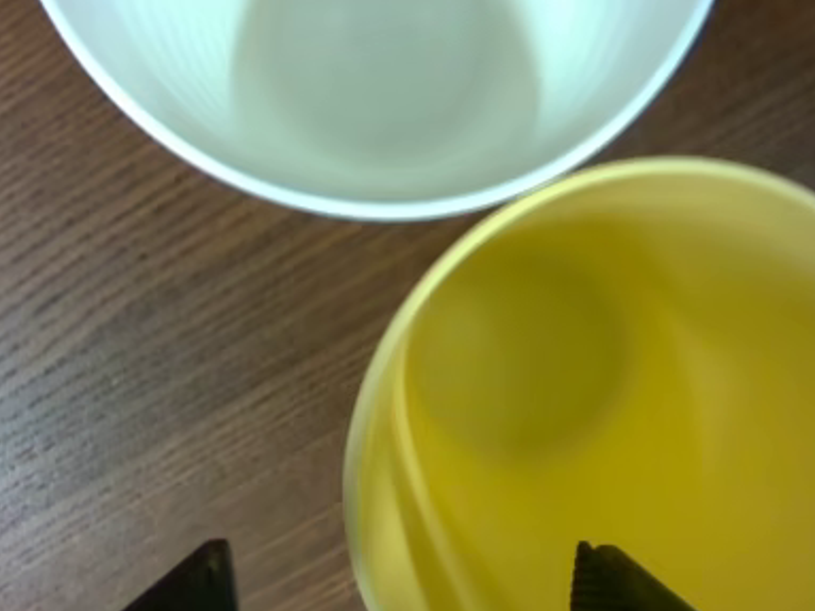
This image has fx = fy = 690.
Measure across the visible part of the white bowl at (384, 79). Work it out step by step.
Actual size ≈ 6.3 cm
Opposite edges: (94, 79), (664, 79)
Apparent size = 664 - 94 = 570 px
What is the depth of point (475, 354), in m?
0.164
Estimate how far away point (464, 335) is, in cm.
16.3
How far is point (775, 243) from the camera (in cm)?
9.6
